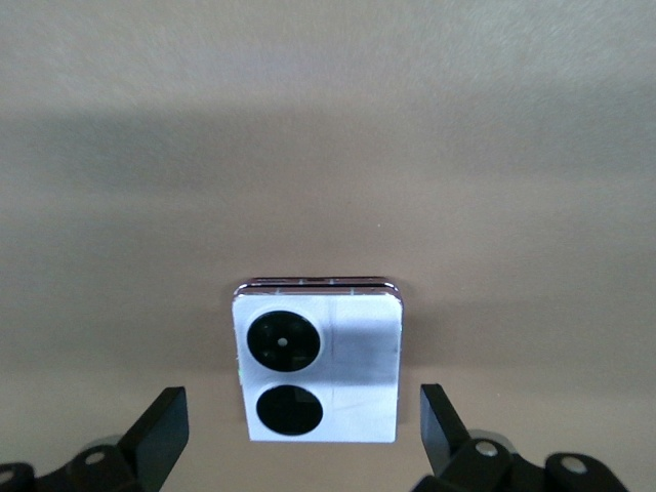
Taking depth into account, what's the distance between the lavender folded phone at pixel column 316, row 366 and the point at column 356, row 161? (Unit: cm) Around 9 cm.
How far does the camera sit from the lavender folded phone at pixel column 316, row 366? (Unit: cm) Around 18 cm.
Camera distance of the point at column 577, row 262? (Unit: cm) Around 17 cm.
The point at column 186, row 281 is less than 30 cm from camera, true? Yes.
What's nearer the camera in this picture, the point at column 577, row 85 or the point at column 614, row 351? The point at column 577, row 85.
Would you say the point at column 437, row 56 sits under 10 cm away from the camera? No.
